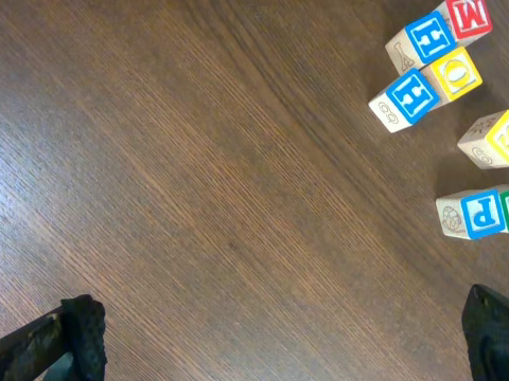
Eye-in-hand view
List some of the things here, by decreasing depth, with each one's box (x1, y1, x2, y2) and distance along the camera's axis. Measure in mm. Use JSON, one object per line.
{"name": "wooden letter block", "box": [421, 47, 482, 107], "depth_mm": 242}
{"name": "wooden letter block", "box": [386, 11, 456, 75], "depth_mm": 240}
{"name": "wooden letter block", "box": [436, 189, 506, 240], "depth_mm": 240}
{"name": "wooden letter block", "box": [369, 69, 440, 132], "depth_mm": 236}

